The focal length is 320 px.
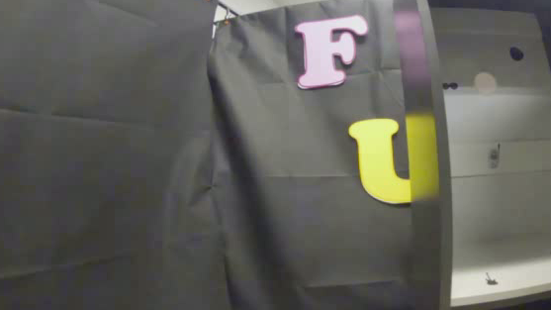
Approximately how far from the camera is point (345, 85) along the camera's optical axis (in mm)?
1095

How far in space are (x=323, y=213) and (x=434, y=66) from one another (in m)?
0.737

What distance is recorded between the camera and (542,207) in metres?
0.537

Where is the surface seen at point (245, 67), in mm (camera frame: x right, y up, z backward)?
(-127, 391, -1217)

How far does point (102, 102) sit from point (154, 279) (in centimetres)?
59.7

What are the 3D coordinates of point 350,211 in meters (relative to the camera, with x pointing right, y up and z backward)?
(0.238, -0.207, -0.978)

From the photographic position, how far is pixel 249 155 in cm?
110.8

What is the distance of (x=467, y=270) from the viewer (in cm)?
43.1

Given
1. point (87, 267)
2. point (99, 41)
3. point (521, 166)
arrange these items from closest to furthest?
point (521, 166)
point (87, 267)
point (99, 41)

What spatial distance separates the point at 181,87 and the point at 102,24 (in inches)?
15.78

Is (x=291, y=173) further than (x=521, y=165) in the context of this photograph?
Yes

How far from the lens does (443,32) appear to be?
63.9 centimetres

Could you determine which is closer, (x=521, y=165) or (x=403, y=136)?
(x=521, y=165)

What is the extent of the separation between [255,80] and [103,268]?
35.58 inches

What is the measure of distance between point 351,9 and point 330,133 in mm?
613

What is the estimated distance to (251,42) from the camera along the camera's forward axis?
4.052 ft

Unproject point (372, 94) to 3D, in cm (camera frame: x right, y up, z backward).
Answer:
(33.6, 24.6, -106.0)

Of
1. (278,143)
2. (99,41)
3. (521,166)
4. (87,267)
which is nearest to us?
(521,166)

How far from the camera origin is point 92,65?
2.519 ft

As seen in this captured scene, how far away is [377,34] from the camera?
109.5 cm

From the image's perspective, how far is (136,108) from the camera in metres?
0.905

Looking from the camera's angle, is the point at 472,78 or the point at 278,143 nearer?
the point at 472,78

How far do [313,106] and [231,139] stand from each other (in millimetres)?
319
